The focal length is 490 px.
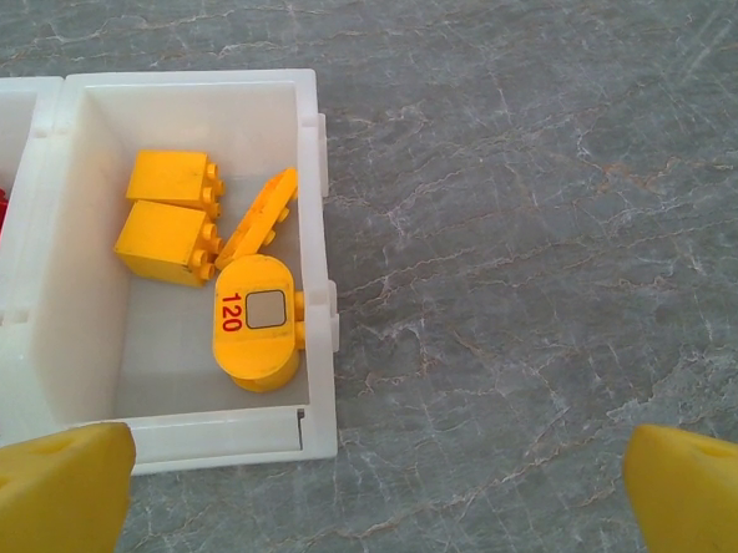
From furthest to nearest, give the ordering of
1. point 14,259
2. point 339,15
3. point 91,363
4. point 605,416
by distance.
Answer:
1. point 339,15
2. point 605,416
3. point 91,363
4. point 14,259

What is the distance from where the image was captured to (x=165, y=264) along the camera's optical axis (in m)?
0.250

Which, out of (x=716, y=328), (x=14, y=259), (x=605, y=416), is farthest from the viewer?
(x=716, y=328)

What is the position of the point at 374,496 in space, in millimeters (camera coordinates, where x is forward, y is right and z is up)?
(237, 3, -106)

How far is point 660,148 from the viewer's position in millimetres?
331

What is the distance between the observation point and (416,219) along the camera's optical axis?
30.0cm

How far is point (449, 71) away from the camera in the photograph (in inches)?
13.89

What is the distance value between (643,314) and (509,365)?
8.9 centimetres

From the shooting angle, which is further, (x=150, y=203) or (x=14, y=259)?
(x=150, y=203)

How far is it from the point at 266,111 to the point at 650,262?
243 millimetres

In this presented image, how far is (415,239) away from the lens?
295mm

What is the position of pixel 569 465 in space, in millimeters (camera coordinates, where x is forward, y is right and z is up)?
(245, 101, -96)

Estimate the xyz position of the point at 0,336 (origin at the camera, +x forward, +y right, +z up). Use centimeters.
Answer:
(18.2, -13.6, -2.2)

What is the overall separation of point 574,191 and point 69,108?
28.8 cm

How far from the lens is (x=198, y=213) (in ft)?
0.844

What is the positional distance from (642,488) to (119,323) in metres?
0.247

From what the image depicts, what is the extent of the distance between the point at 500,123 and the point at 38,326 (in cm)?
29.1

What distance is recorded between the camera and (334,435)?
21.0cm

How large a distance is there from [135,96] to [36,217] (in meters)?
0.076

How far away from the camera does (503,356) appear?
0.267 meters

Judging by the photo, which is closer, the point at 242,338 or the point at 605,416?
the point at 242,338

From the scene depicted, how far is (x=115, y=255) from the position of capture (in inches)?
9.93

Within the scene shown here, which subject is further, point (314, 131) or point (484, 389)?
point (484, 389)
